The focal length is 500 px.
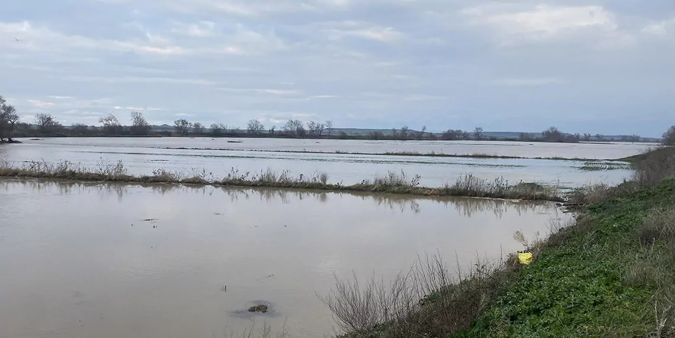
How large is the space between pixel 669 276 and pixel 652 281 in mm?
189

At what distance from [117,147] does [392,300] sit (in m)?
59.0

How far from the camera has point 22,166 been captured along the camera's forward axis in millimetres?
27984

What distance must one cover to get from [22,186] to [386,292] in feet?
67.0

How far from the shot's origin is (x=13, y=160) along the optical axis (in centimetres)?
3484

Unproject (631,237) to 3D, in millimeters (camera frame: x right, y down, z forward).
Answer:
(5001, 1163, 8570)

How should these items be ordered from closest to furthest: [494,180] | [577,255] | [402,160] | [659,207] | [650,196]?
[577,255] < [659,207] < [650,196] < [494,180] < [402,160]

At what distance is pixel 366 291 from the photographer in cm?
708

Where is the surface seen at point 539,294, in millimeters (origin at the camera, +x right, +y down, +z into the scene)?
(2424, 1501, 6039)

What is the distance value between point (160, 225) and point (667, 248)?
11.8m

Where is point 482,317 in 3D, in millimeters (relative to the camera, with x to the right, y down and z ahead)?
(1606, 1646, 5590)

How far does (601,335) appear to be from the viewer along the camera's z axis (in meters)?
4.41

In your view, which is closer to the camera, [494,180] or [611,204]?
[611,204]

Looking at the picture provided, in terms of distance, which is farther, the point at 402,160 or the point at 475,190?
the point at 402,160

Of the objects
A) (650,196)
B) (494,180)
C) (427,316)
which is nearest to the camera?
(427,316)

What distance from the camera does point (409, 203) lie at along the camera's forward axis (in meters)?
19.5

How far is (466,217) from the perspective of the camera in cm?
1636

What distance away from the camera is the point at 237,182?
24.0 meters

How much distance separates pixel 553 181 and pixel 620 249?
2054 cm

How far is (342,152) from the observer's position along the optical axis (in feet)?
180

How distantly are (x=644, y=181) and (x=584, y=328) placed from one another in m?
16.9

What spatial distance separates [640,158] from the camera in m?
40.3

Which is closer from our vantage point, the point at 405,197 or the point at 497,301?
the point at 497,301
